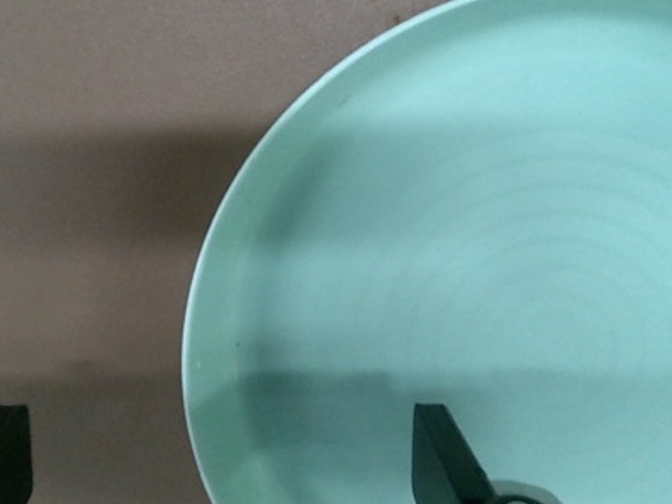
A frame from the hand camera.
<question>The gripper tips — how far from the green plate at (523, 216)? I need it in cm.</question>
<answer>9.0 centimeters</answer>
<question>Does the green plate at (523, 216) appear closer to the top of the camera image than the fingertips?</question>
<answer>yes</answer>
